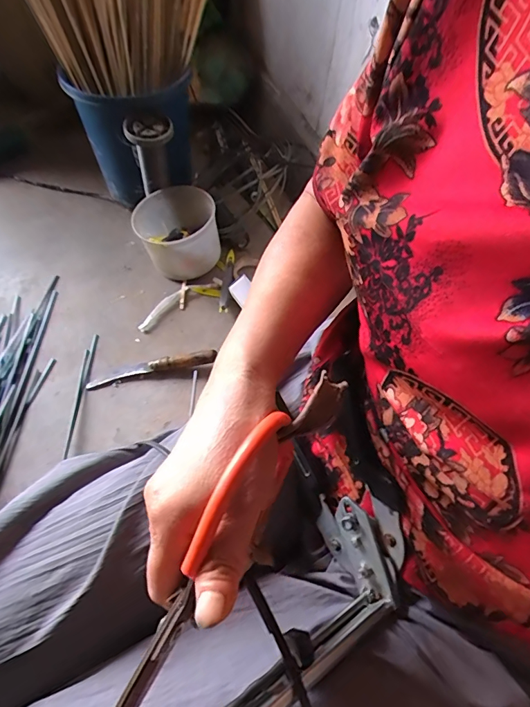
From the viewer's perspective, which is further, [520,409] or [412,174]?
[412,174]

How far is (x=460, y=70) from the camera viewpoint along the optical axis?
0.671ft

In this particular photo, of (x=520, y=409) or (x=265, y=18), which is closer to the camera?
(x=520, y=409)

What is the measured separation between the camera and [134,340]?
0.82 metres

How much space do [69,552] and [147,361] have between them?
51.5 centimetres

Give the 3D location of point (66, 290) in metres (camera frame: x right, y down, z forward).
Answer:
(-0.398, -0.127, 0.871)

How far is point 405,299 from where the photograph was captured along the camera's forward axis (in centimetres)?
21.9

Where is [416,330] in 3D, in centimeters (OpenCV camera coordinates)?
(7.5, -1.1, 21.5)

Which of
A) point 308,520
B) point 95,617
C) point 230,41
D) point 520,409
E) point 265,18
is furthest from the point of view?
point 230,41

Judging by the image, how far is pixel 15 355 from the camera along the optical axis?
0.78 meters

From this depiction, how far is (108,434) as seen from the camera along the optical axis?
2.364 ft

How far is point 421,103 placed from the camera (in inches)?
8.71

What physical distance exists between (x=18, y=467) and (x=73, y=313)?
301mm

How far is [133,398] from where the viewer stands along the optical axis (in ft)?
2.46

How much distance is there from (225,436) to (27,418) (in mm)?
624

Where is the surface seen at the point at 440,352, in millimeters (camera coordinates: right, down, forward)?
(84, 0, 208)

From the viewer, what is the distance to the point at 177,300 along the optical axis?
856 mm

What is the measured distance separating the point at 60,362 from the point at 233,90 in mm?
879

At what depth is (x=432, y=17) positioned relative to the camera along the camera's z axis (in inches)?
8.02

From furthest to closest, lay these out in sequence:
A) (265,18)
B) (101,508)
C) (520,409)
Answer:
(265,18)
(101,508)
(520,409)

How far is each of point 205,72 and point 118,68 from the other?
304 millimetres

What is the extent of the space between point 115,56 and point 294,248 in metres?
0.87

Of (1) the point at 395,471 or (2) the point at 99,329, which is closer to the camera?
(1) the point at 395,471
